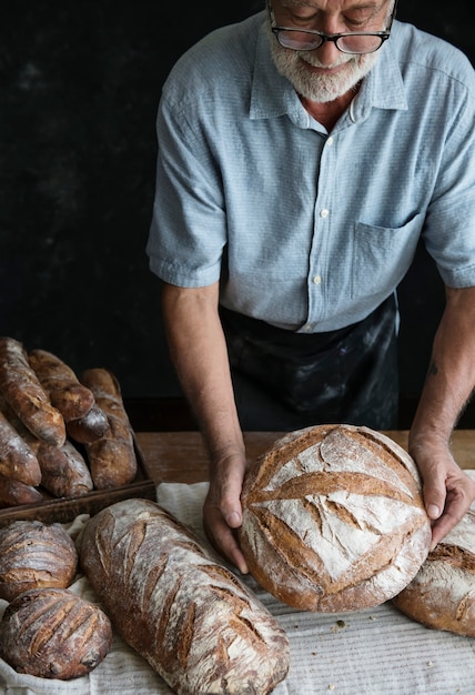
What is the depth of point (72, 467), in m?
1.999
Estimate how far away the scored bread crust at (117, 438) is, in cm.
207.4
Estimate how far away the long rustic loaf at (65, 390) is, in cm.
209.2
